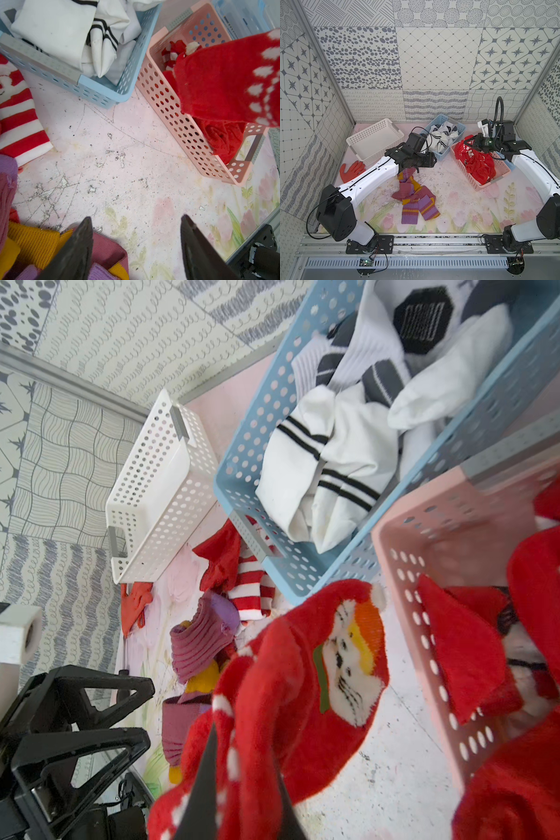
> quick check: point (368, 377) or point (74, 796) closer to cam?
Point (74, 796) is nearer.
> I'm wondering how far point (150, 359) is from point (368, 377).
About 47.9 cm apart.
> Answer this for the image: point (290, 447) closer to the camera than point (288, 304)? Answer yes or no.
yes
> Guess how far point (137, 395) is from the lens.
The depth is 68.9 cm.
> How far is point (288, 304) located from point (290, 447)?
I'd say 25.0 cm.
> camera-to-point (150, 359) minus camera-to-point (408, 407)?
By about 33.2 cm.
> Tell me the distance between point (408, 407) and point (137, 395).
I get 68.0 cm.
